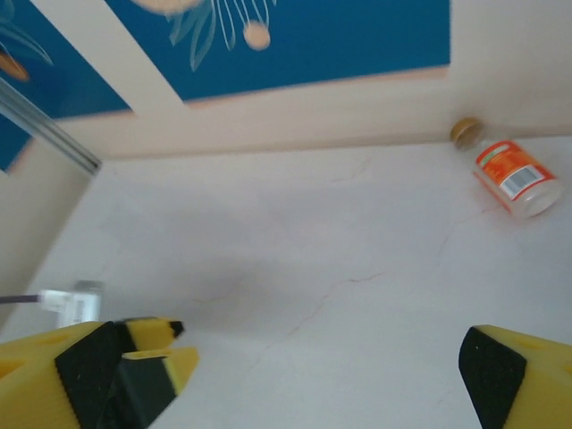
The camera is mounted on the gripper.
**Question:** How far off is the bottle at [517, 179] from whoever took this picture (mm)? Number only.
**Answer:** 389

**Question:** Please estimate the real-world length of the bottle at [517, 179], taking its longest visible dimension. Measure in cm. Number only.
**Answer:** 15.6

